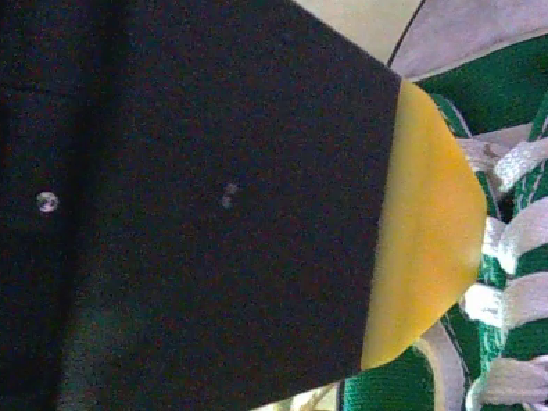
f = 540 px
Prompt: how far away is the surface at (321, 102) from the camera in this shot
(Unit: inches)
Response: 2.3 in from the camera.

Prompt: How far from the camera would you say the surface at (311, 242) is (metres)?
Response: That's 0.059 m.

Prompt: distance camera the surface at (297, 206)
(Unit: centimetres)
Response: 5.8 cm from the camera.

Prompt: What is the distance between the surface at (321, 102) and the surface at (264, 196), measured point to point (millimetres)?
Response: Best guess: 12 mm.

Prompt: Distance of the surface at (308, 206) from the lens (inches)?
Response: The camera is 2.3 in from the surface at (308, 206).

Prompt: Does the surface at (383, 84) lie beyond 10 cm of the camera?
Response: No

